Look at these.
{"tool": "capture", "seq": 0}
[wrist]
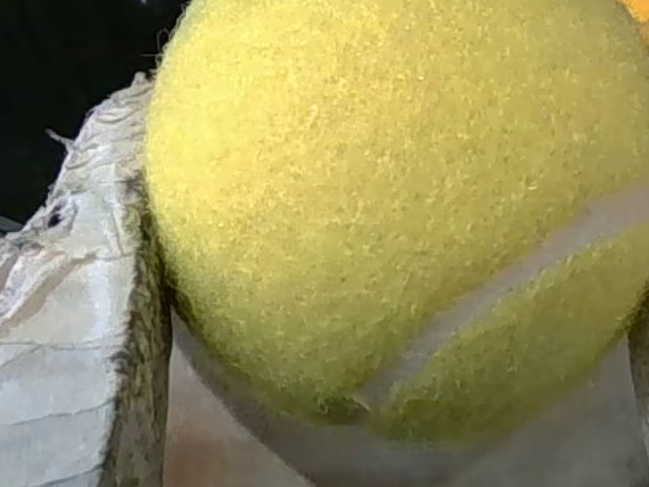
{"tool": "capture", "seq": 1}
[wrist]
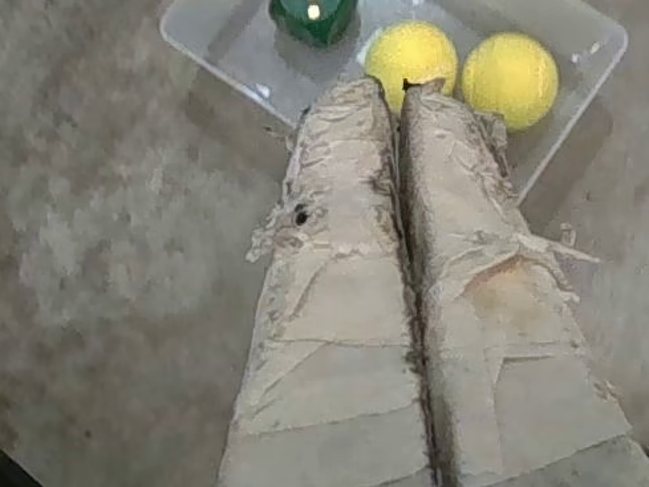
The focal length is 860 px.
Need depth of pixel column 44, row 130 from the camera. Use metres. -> Around 0.650 metres.
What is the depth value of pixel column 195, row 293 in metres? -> Around 0.634 metres.
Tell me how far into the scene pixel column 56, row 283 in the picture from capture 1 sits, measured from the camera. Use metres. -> Around 0.641 metres.
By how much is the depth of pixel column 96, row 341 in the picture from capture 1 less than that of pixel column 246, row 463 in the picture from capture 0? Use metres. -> 0.102 metres.
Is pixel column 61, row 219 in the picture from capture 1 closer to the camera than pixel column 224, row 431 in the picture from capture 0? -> Yes.
